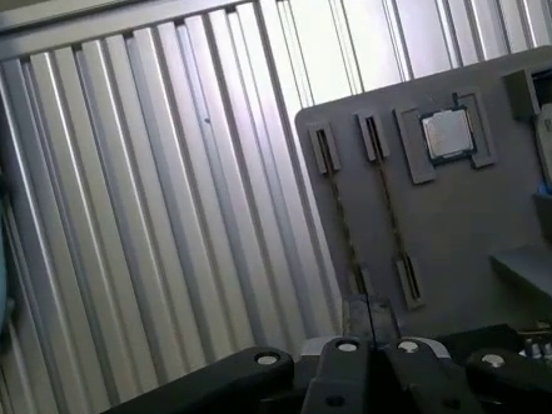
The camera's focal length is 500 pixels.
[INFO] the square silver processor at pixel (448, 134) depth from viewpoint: 14 inches.
